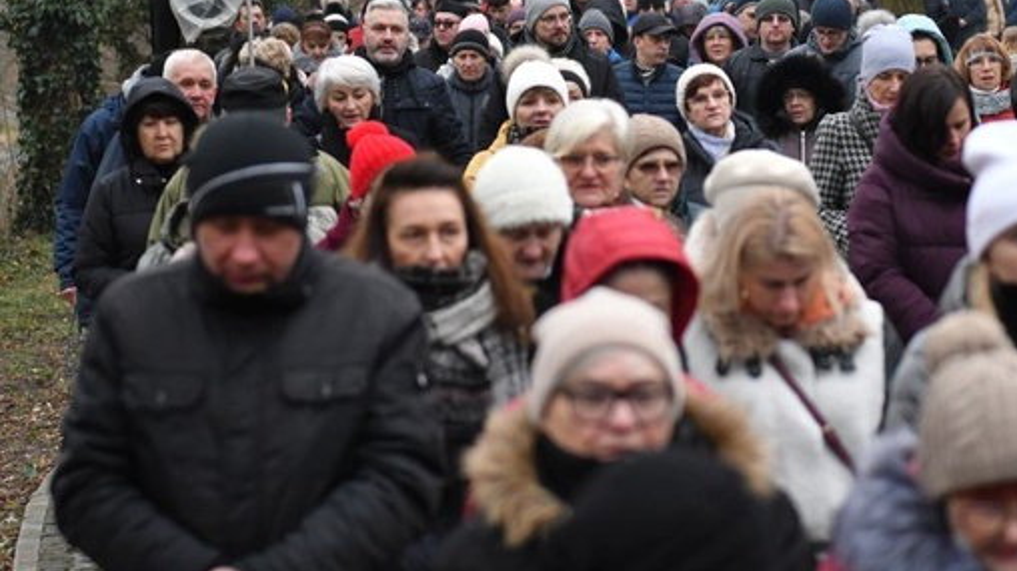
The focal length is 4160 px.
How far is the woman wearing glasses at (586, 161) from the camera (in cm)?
1407.2
